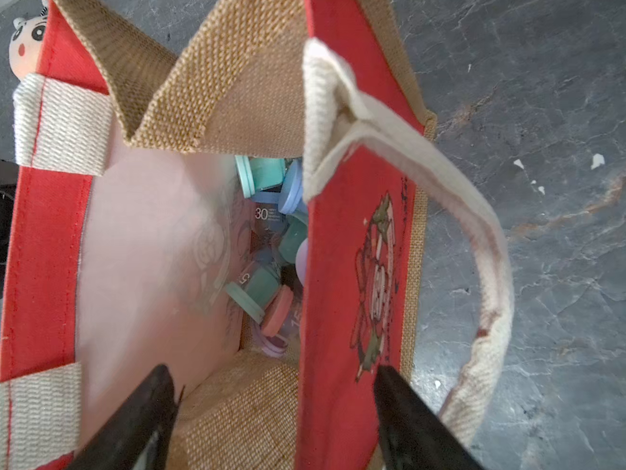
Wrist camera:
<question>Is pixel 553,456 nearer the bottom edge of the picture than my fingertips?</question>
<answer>Yes.</answer>
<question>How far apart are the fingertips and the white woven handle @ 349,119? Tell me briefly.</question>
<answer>Looks like 7.2 cm.</answer>
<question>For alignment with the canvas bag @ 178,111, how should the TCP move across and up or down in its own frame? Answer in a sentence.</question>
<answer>The in-plane displacement from the gripper axis to the canvas bag @ 178,111 amounts to 3.7 cm left and 6.2 cm up.</answer>
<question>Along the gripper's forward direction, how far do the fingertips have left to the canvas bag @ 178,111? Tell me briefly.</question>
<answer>Around 5.2 cm forward.</answer>
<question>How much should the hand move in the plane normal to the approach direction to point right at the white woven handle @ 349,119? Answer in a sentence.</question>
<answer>The gripper should go 1.5 cm right and 7.0 cm up.</answer>
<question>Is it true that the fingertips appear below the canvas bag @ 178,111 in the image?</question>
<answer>Yes.</answer>
